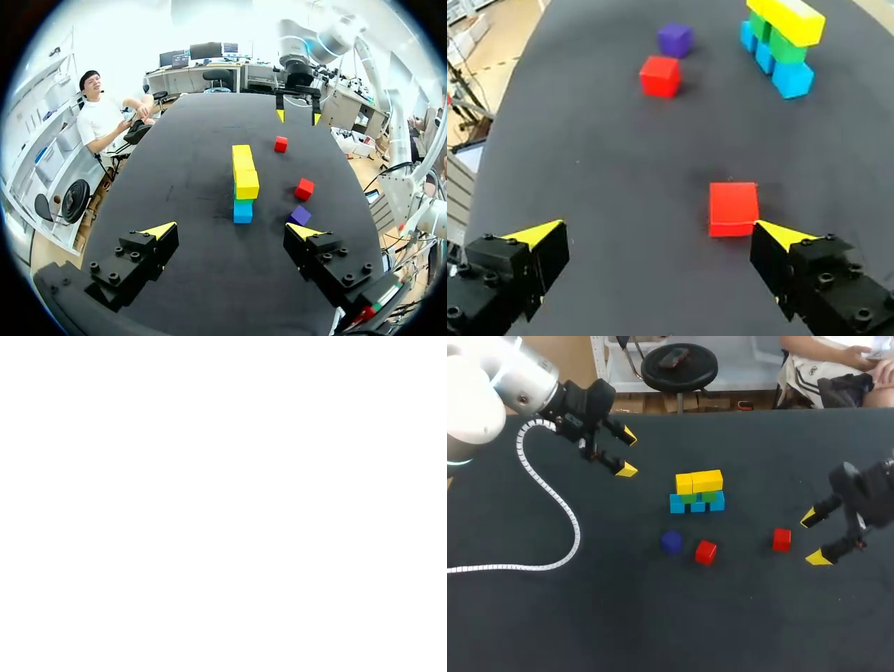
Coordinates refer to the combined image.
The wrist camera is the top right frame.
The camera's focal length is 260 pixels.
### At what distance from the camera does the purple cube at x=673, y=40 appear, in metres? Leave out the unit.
0.261

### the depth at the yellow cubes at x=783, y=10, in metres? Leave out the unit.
0.182

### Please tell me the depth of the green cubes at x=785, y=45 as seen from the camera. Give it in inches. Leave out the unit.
7.9

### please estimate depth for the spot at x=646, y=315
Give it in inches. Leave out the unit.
6.0

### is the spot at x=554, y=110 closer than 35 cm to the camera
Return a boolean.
True

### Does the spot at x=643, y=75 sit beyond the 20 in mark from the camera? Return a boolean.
False

